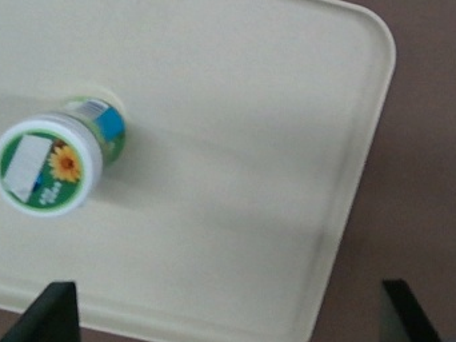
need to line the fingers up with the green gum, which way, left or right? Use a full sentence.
Compared with the jaws, the green gum is off to the left.
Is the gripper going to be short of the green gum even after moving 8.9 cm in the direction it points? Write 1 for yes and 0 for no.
1
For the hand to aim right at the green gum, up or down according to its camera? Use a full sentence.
In my own camera frame, to point at the green gum I have to go up.
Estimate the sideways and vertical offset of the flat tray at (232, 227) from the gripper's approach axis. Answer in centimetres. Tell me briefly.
You'd move 1.4 cm left and 6.0 cm down.
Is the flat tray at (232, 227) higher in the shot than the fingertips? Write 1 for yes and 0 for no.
1.
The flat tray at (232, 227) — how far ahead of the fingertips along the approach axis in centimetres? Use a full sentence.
Counting only the direction the gripper points, the flat tray is ahead of the jaw tips by 20.9 cm.
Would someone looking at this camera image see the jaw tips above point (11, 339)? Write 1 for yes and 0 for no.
1.
